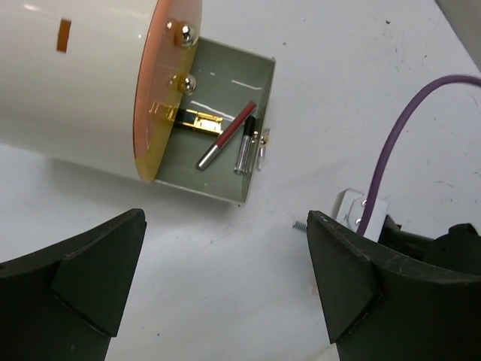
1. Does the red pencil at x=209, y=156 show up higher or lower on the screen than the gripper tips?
higher
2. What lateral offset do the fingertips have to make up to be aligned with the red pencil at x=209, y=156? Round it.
3 cm to the left
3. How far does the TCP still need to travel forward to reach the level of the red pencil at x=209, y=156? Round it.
21 cm
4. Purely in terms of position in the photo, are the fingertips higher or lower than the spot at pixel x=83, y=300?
higher
